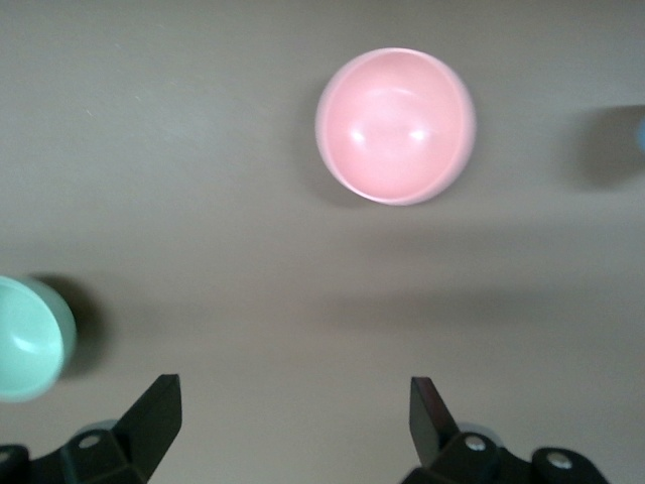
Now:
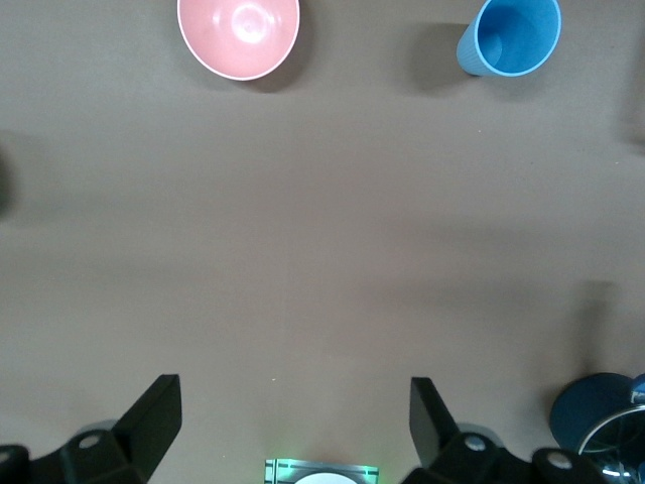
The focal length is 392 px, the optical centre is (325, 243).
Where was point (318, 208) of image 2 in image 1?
[481, 330]
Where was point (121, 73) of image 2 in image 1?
[243, 202]
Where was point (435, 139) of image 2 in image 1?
[618, 237]
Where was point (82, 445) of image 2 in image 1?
on the gripper
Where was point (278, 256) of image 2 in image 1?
hidden
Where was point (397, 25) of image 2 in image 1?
[564, 116]
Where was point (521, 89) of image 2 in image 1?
out of view
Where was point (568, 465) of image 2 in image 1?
on the gripper
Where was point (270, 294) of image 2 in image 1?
hidden
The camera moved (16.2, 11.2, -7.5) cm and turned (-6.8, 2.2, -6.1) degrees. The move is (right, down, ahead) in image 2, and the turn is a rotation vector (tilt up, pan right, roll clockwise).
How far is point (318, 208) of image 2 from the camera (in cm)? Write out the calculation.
In image 1: (481, 330)
Lens distortion: small
With the camera's turn undone = (481, 330) rotated by (6.8, -2.2, 6.1) degrees = (453, 296)
Parallax in x = 453 - 318 = 135 px
Pixels from centre = 453 - 325 = 128 px
Depth = (focal length × move right - pixels from centre × move ahead) / parallax = (392 × 16.2 - 128 × (-7.5)) / 135 = (6350.4 - (-960)) / 135 = 7310.4 / 135 = 54.2 cm
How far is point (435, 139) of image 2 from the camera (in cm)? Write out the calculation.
In image 1: (618, 237)
Lens distortion: small
With the camera's turn undone = (618, 237) rotated by (6.8, -2.2, 6.1) degrees = (598, 221)
Parallax in x = 598 - 435 = 163 px
Pixels from centre = 598 - 325 = 273 px
Depth = (focal length × move right - pixels from centre × move ahead) / parallax = (392 × 16.2 - 273 × (-7.5)) / 163 = (6350.4 - (-2047.5)) / 163 = 8397.9 / 163 = 51.5 cm
